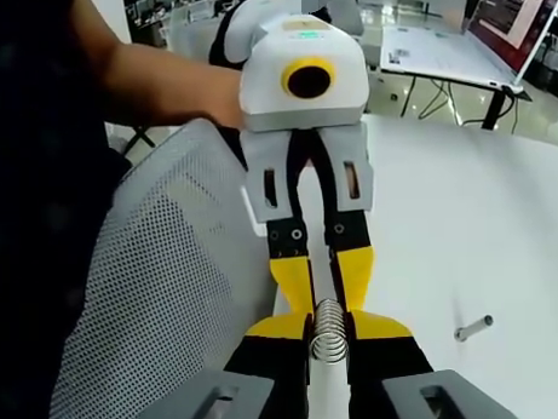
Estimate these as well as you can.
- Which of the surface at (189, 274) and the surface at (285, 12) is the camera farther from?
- The surface at (189, 274)
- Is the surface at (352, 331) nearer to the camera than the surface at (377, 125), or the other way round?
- The surface at (352, 331)
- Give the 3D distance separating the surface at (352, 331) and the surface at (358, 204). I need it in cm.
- 7.9 centimeters
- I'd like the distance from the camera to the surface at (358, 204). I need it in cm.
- 14.6 centimeters
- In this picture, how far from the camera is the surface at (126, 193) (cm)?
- 16.9 centimeters
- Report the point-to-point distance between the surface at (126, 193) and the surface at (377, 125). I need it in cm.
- 43.8 centimeters
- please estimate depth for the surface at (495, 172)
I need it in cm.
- 33.2 centimeters
